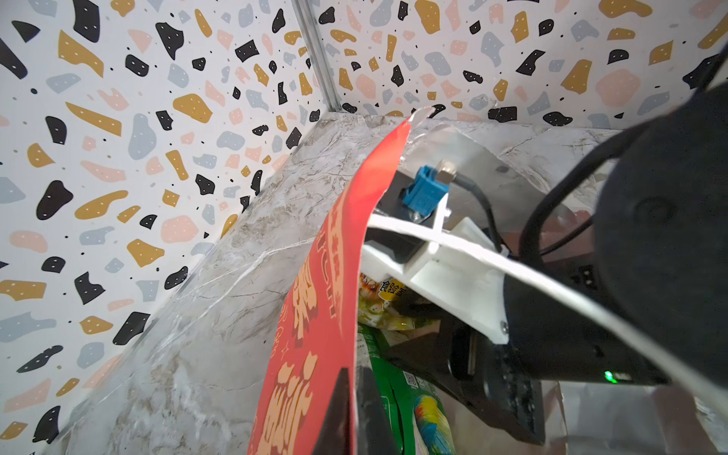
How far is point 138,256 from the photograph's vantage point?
0.432m

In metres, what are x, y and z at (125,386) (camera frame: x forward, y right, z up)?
(0.379, -0.351, -0.209)

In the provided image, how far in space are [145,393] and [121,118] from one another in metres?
0.375

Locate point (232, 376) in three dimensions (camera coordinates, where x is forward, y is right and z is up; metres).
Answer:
(0.350, -0.175, -0.179)

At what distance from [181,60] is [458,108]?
0.547 metres

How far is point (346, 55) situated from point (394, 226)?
66.1cm

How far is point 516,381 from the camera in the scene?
0.407 feet

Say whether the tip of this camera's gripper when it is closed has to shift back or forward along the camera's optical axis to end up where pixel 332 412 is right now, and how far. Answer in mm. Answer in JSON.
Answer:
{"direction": "back", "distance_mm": 21}

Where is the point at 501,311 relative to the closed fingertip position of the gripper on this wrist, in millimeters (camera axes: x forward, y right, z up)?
(35, 73, 15)

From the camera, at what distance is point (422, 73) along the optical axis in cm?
56.7

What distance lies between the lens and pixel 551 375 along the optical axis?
117 mm

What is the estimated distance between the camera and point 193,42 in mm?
424

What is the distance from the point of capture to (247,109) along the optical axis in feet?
1.738

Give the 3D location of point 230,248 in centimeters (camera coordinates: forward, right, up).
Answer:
(48.9, -24.9, -2.1)

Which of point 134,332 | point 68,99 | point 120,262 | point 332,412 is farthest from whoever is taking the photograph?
point 134,332

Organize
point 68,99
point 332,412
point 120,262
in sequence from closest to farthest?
1. point 332,412
2. point 68,99
3. point 120,262

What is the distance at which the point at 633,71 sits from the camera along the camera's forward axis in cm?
41.3

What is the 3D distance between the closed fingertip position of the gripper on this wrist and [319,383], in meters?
0.017

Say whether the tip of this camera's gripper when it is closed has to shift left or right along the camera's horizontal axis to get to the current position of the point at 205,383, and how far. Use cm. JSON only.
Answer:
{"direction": "left", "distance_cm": 21.5}

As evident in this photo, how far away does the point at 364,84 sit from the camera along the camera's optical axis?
2.147 feet

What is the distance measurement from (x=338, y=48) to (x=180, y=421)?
2.407ft

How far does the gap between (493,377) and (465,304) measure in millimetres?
33

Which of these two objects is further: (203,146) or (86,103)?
(203,146)

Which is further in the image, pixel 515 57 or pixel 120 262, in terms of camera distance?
pixel 515 57

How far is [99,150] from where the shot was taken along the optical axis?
1.183ft

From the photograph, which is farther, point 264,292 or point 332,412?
point 264,292

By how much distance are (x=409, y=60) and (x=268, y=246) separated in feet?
1.577
